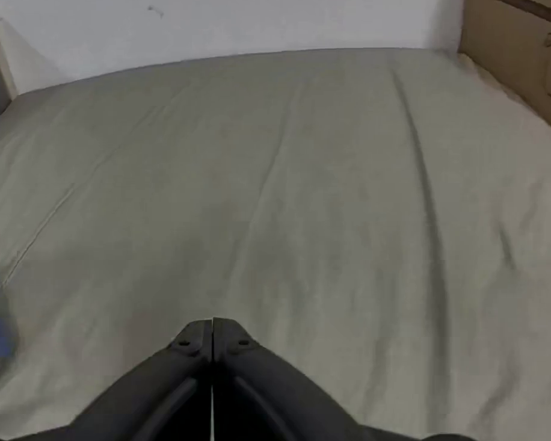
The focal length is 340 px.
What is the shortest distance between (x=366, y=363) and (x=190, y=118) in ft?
1.68

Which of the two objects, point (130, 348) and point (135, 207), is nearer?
point (130, 348)

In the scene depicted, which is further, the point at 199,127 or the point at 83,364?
the point at 199,127

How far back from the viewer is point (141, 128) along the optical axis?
1.929 feet

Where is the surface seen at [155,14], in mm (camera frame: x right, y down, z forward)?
(-323, -586, 806)

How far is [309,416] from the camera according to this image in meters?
0.07

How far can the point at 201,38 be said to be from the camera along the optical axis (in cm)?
86.8

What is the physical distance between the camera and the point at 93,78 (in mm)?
892

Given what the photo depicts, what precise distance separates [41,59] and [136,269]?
977 mm

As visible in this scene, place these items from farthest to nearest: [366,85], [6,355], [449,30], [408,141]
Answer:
1. [449,30]
2. [366,85]
3. [408,141]
4. [6,355]

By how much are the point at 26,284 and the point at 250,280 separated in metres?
0.26

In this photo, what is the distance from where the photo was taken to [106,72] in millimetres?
911

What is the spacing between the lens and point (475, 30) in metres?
0.79

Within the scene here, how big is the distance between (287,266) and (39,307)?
27.2 centimetres

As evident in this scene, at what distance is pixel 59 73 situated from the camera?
891mm

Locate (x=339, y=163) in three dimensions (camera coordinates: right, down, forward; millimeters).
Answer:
(91, -77, 472)

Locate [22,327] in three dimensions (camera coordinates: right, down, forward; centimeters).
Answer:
(-25.9, 12.3, 28.3)

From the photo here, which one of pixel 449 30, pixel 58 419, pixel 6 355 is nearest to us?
pixel 58 419

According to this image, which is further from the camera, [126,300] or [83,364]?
[126,300]

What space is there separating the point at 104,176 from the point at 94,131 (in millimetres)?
194

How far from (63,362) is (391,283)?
1.055 ft

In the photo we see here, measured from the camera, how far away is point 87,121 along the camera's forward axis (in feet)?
2.10

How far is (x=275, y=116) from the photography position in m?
0.59
